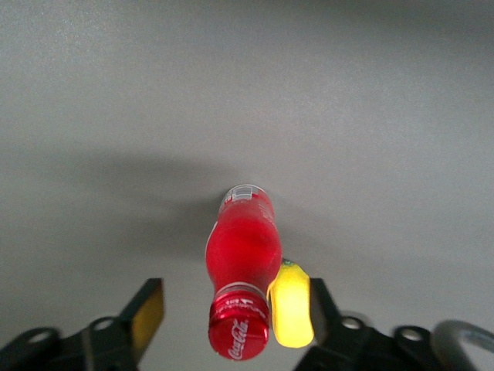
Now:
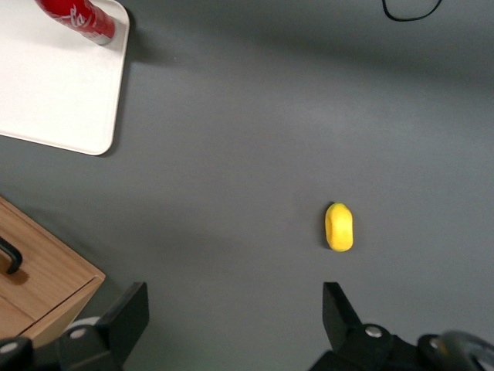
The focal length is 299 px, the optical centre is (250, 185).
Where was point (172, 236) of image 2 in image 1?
[11, 322]
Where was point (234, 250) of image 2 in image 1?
hidden
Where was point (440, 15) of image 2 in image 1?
out of view
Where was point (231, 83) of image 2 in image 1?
[79, 43]
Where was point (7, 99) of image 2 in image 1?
out of view
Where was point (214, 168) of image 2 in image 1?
[68, 206]
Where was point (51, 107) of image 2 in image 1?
out of view
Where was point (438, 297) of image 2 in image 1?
out of view
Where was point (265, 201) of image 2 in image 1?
[166, 259]
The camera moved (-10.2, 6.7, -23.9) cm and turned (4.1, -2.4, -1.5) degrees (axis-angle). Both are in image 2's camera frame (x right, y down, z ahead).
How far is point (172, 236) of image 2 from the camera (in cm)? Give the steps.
Match in image 1: (11, 322)
Lens distortion: small
Corrected for the turn = (11, 322) rotated by (-4.1, 2.4, 1.5) degrees = (19, 338)
Disparity in x = 19 - 172 = -153 px
Pixels from centre = 19 - 250 = -231 px
Depth = (focal length * move right - pixels from centre * move ahead) / disparity = (299 * (-10.2) - (-231) * (-23.9)) / (-153) = (-3049.8 - 5520.9) / (-153) = -8570.7 / (-153) = 56.0 cm
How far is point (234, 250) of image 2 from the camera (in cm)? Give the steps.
Match in image 1: hidden, so can't triangulate
Depth by eye ≈ 55.7 cm
